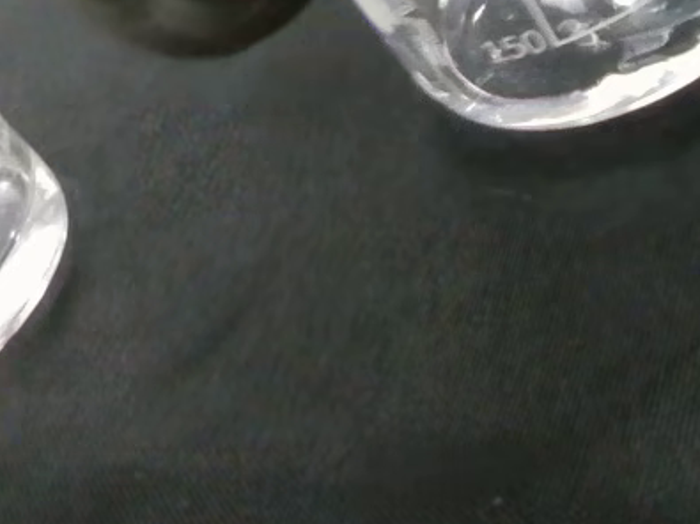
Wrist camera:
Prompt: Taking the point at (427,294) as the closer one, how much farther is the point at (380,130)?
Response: Estimated 1 in.

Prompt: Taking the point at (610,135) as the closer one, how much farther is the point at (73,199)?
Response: Estimated 2 in.

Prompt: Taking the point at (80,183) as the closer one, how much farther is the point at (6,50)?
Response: Estimated 2 in.

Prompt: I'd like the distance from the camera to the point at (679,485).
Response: Somewhere near 4 in.

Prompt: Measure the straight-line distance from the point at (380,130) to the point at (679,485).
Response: Straight line: 3 in.

